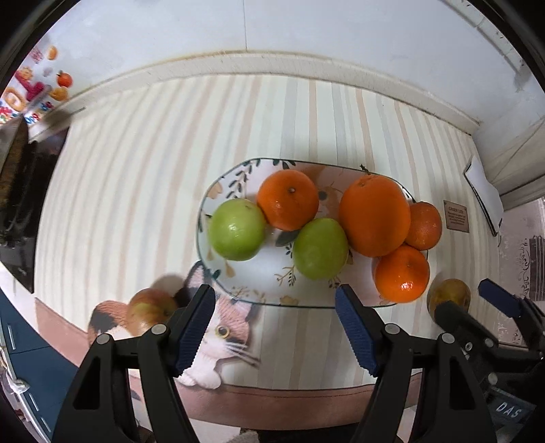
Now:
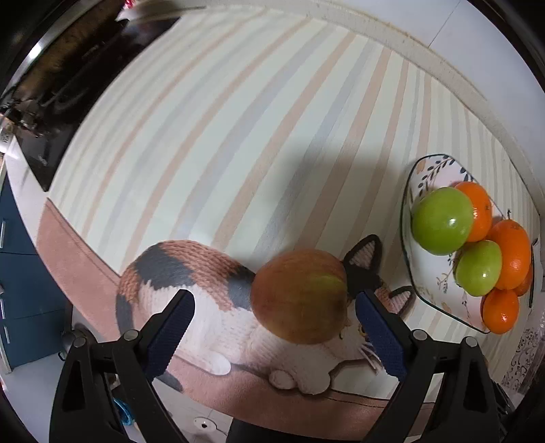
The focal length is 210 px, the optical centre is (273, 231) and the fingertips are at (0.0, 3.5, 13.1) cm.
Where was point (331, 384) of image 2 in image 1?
[222, 379]
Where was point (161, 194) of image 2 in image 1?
[88, 277]
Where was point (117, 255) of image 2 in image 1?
[81, 320]
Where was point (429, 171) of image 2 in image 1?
[232, 187]
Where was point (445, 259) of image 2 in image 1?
[282, 253]
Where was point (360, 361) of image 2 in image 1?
[233, 358]
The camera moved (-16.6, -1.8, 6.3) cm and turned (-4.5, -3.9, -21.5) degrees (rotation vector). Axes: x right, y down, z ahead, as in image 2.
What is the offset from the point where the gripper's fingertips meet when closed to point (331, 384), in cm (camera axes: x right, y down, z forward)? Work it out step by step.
Same point in image 1: (222, 379)
Lens distortion: too large to triangulate
Depth by eye ~ 16.0 cm
Right of the camera ~ 5.7 cm
Down from the camera ~ 15.1 cm
From the fingertips = (right, down, depth) - fingertips = (5.7, 15.1, 16.0) - (0.0, 3.5, 13.1) = (5.7, 11.6, 2.9) cm
Between the fingers? no
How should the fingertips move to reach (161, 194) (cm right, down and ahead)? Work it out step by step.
Same point in image 1: (88, 277)
Lens distortion: too large to triangulate
Depth by eye ~ 17.8 cm
Right of the camera ~ -10.8 cm
Down from the camera ~ -3.5 cm
From the fingertips = (right, down, depth) - fingertips = (-10.8, -3.5, 17.8) - (0.0, 3.5, 13.1) = (-10.8, -7.0, 4.7) cm
Between the fingers? no
